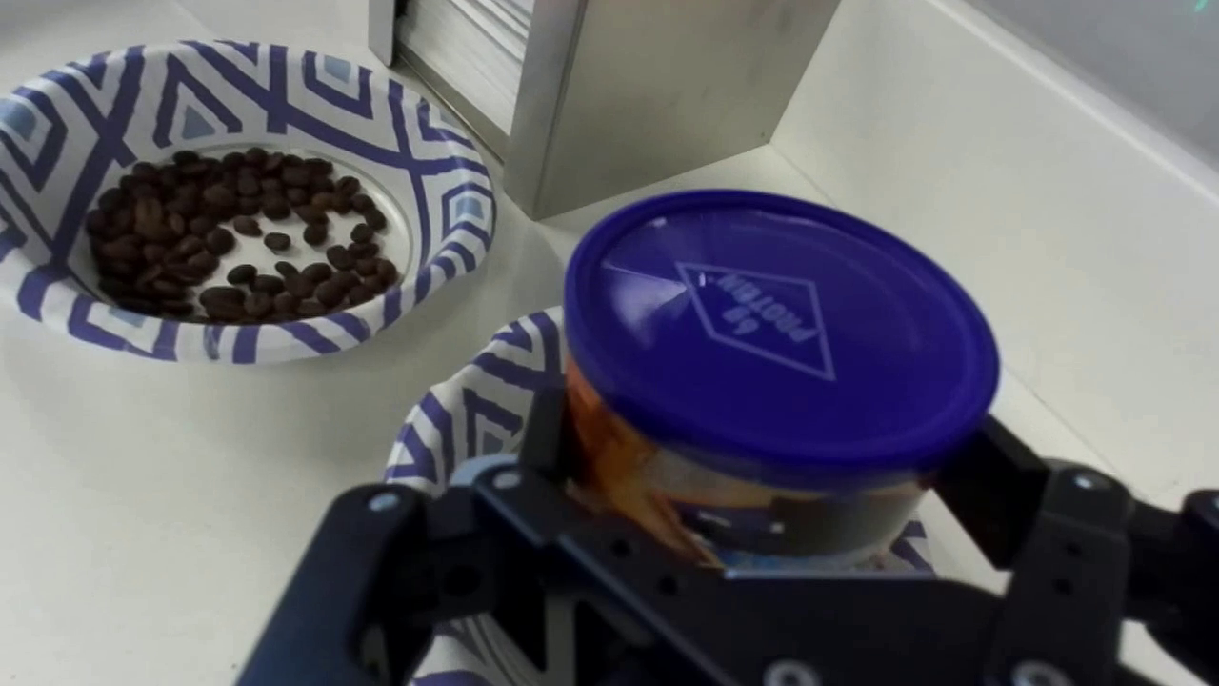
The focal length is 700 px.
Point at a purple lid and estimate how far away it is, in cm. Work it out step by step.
Pixel: (781, 341)
Opposite edges: (564, 285), (993, 397)
Size in pixels = sqrt((993 - 564)^2 + (397 - 285)^2) = 443 px
Actual size ≈ 7.9 cm
Depth = focal length * actual size / size in pixels = 700 * 7.9 / 443 = 12.5 cm
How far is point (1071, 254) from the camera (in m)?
0.289
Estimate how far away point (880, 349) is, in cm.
12.9
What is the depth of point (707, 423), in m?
0.112
